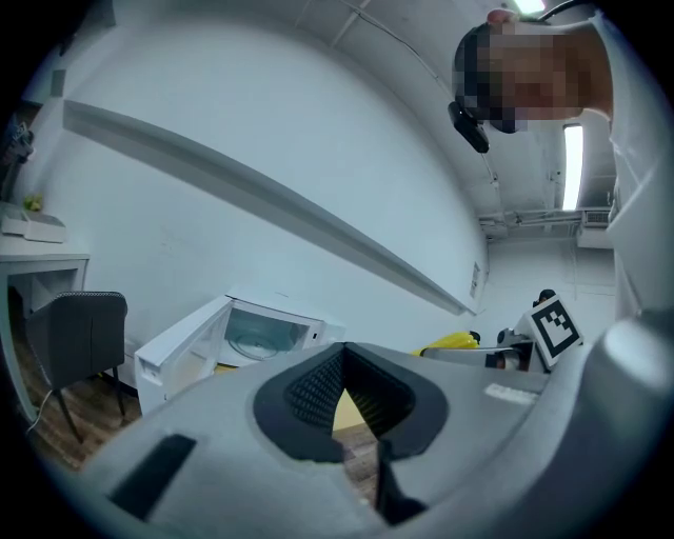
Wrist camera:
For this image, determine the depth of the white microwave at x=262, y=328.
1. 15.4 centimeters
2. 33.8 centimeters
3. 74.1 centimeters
3
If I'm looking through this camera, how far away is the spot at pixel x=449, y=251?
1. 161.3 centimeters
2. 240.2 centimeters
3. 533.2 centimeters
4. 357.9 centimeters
1
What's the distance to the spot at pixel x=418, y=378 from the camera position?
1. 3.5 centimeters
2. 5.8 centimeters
2
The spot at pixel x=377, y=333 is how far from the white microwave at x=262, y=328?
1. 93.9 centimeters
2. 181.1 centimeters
1
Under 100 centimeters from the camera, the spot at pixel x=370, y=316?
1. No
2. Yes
1
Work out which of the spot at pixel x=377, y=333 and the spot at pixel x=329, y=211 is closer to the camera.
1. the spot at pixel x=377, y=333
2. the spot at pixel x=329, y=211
2
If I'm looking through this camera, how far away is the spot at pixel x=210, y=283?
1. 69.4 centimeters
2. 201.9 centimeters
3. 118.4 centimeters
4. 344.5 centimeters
1
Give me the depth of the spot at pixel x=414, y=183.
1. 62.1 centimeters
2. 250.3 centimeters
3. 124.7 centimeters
3
